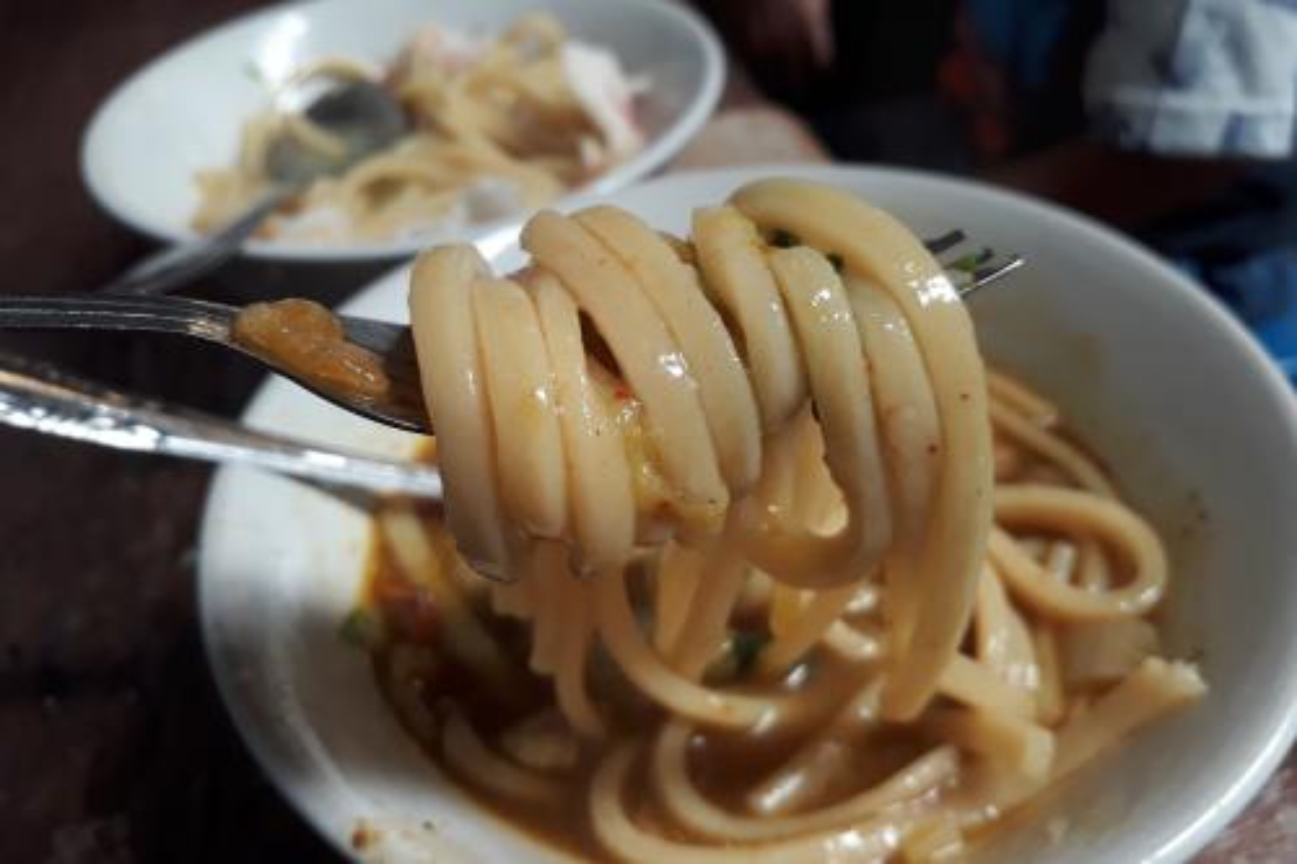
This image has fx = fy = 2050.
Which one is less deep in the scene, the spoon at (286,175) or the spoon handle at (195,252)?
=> spoon handle
